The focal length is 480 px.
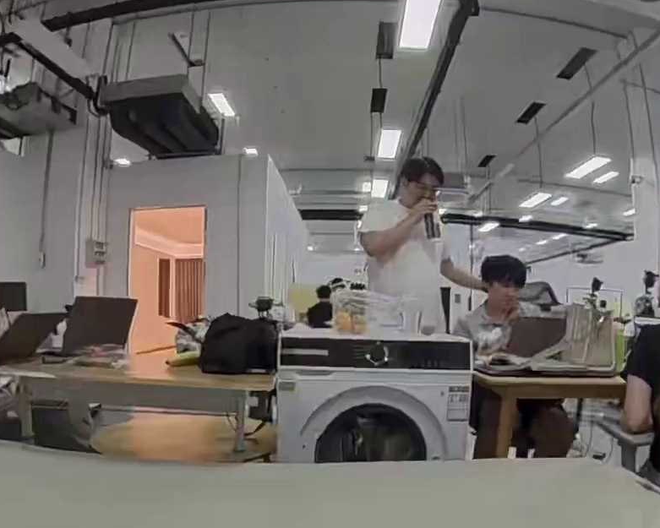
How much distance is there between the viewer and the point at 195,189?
6474 millimetres

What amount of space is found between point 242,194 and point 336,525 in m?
6.124

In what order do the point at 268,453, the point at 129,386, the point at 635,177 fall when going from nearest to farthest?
the point at 129,386 < the point at 268,453 < the point at 635,177

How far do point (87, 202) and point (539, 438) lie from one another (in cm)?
616.5

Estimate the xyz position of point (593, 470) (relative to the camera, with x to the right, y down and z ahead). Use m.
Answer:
(0.636, 0.455, 0.955)

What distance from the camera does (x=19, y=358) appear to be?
1.283m

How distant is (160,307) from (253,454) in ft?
18.350

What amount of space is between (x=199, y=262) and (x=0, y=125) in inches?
130.42

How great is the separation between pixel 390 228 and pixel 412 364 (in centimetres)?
100.4

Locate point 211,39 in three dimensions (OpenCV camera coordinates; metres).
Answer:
(-1.692, -3.455, 6.731)

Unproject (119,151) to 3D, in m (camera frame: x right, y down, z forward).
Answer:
(-3.016, -1.757, 6.577)

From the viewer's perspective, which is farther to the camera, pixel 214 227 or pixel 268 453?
pixel 214 227

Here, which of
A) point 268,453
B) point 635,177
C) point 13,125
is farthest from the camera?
point 635,177

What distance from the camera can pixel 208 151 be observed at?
21.497ft

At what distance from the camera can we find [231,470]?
3.205ft

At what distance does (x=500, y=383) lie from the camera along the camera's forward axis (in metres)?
1.339

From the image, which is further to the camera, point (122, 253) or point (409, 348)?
point (122, 253)

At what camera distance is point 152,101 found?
514.2cm

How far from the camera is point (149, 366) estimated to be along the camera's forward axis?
1347mm

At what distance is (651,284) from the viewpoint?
180.56 inches

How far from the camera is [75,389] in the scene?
1.246m

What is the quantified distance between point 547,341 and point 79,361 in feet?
5.225

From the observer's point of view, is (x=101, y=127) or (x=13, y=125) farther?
(x=101, y=127)
